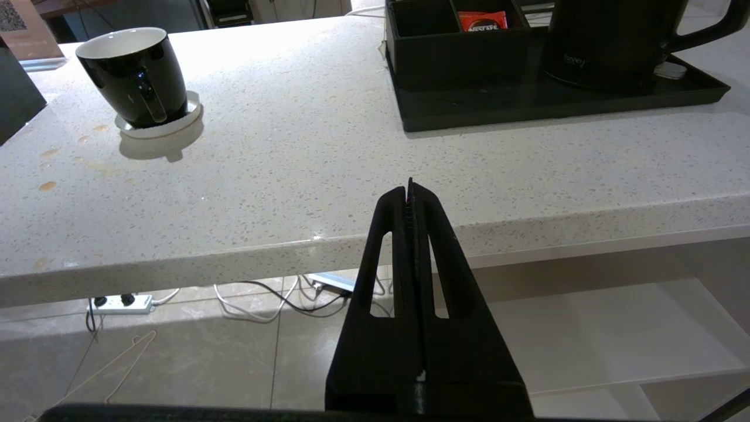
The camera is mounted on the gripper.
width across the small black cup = 8.1cm
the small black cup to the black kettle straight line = 48.1cm
